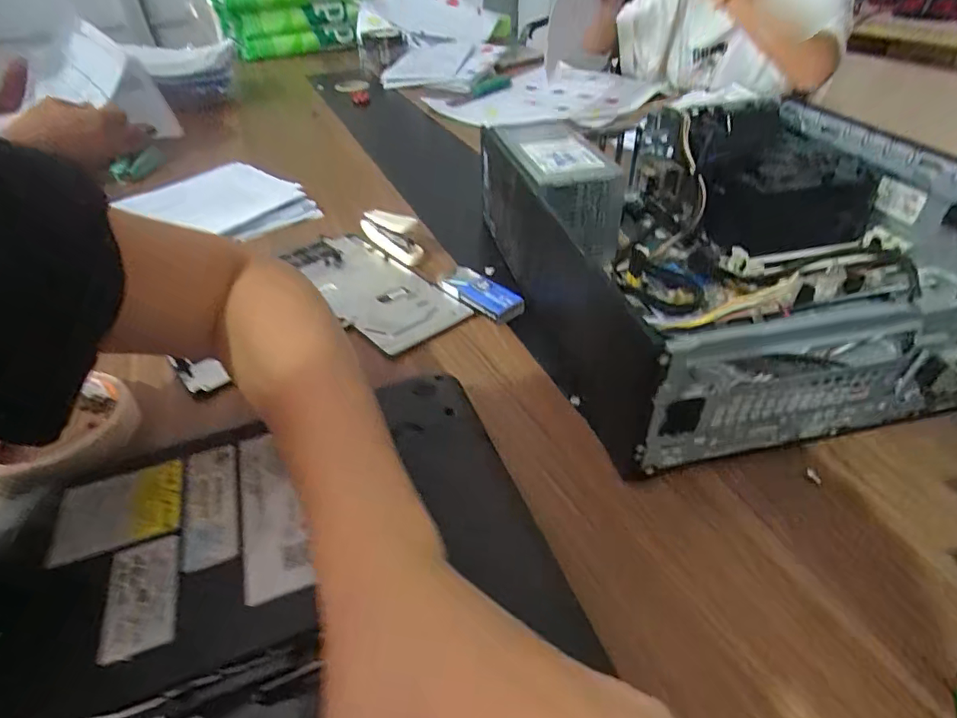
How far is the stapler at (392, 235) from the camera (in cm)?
51.3
